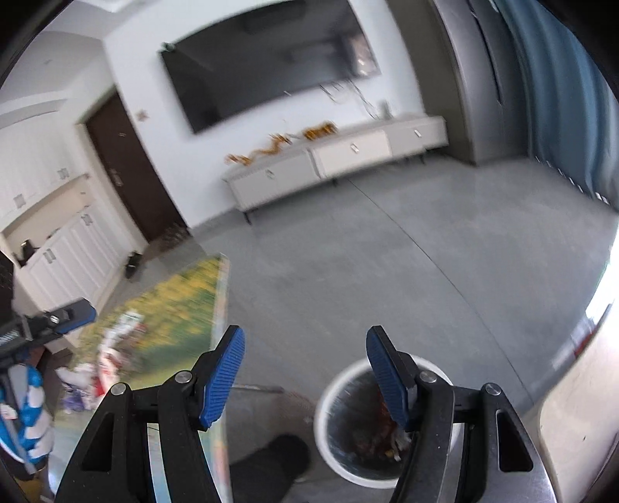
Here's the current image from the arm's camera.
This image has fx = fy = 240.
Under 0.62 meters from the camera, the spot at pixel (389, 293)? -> no
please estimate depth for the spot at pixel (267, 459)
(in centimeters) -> ~52.6 centimeters
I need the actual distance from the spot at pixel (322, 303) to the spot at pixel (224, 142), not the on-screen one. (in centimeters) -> ~150.4 centimeters
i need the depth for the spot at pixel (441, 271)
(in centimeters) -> ~84.8 centimeters
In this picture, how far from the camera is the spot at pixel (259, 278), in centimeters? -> ~120.8 centimeters
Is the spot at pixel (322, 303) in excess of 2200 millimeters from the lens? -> no
